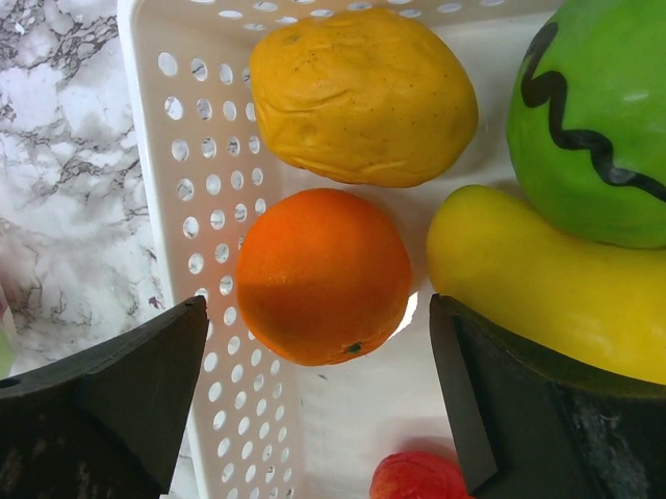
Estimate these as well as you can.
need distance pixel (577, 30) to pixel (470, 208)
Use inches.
The distance is about 2.4 inches.

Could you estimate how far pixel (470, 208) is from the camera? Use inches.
Looks like 5.7 inches.

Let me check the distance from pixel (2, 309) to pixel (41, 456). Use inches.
That's roughly 14.0 inches.

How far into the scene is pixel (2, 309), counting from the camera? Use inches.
It's 13.2 inches away.

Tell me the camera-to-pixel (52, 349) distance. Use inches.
I'd say 13.6 inches.

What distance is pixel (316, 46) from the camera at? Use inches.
The camera is 5.2 inches from pixel (316, 46).

